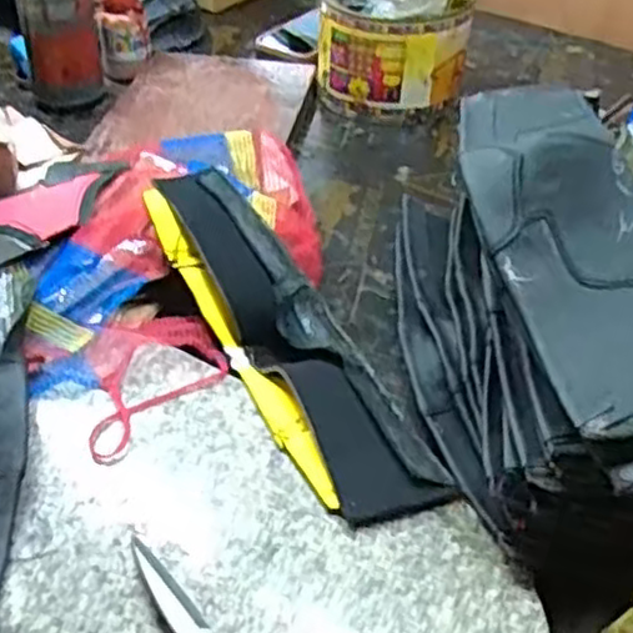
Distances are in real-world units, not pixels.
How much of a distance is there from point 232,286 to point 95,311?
3.91 inches

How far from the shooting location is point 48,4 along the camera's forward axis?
79.3 centimetres

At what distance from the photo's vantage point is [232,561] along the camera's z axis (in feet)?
1.418

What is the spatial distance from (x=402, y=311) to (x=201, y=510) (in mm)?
220

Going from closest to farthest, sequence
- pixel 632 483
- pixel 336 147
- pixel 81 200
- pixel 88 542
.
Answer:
1. pixel 632 483
2. pixel 88 542
3. pixel 81 200
4. pixel 336 147

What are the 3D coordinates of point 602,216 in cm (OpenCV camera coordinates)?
(14.8, -5.1, 45.2)

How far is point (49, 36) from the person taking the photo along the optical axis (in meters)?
0.812

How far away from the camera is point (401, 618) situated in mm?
412

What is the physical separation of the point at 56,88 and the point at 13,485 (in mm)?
512

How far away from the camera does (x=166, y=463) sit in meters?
0.480

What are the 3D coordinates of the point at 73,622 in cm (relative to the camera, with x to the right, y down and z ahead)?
(-11.9, 14.9, 40.0)

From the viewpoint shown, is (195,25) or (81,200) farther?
(195,25)

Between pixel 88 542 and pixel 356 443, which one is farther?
pixel 356 443

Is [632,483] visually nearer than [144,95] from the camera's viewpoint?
Yes

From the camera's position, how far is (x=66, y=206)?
0.639 meters

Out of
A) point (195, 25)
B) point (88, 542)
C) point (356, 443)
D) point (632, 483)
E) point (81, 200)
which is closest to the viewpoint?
point (632, 483)

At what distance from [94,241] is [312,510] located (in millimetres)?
276

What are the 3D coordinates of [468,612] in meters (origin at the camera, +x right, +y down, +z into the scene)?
(0.075, 0.146, 0.416)

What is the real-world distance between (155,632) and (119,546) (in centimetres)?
5.4

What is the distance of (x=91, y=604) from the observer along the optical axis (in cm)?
40.8

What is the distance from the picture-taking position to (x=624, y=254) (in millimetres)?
444

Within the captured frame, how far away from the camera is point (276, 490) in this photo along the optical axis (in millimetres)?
469

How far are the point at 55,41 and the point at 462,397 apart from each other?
1.804 ft
